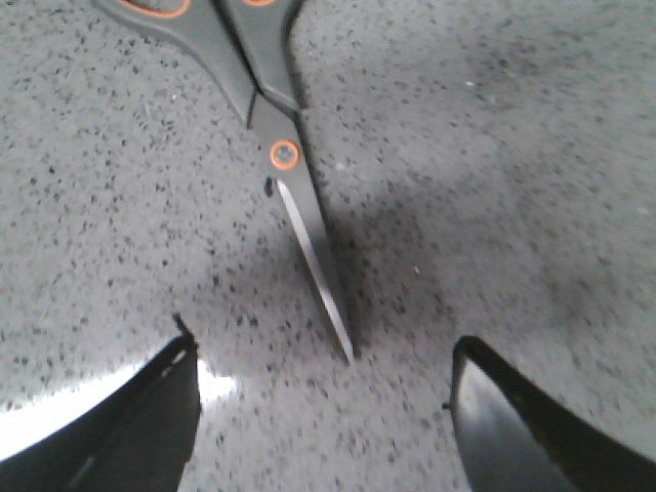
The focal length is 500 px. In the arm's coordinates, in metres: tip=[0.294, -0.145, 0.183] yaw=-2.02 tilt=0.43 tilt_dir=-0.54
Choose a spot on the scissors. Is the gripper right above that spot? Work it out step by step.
Scissors: pixel (277, 132)
Going straight down, the gripper lands at: (325, 331)
Gap right in the picture ≈ -0.016 m
Gap up in the picture ≈ 0.075 m
Picture right, in the arm's axes = (cos(yaw), sin(yaw)) = (cos(-2.02), sin(-2.02)) = (-0.434, -0.901)
Picture up, in the arm's axes = (-sin(yaw), cos(yaw)) = (0.901, -0.434)
Move = gap right * picture right + gap up * picture up = -0.016 * (-0.434, -0.901) + 0.075 * (0.901, -0.434) = (0.075, -0.018) m
Target = tip + move = (0.294, -0.145) + (0.075, -0.018) = (0.369, -0.163) m
Length of the move = sqrt(0.075^2 + (-0.018)^2) = 0.077 m
Lined up (within 0.02 m)? 0.077 >= 0.02, so no
